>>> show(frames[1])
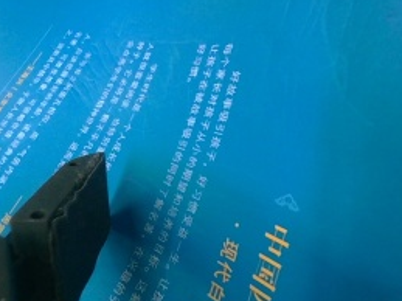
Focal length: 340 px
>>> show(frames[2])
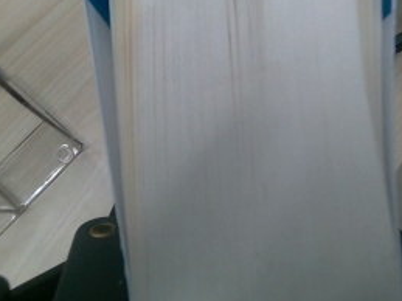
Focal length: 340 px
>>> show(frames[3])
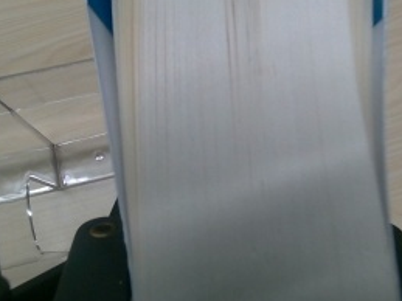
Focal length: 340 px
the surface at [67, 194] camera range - 291 mm.
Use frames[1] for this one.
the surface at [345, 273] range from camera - 69 mm.
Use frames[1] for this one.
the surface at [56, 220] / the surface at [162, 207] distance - 44 mm.
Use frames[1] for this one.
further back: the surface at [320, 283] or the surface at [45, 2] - The surface at [45, 2].
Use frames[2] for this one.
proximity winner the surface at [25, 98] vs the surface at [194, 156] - The surface at [194, 156].
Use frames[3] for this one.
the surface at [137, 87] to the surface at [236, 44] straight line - 21 mm.
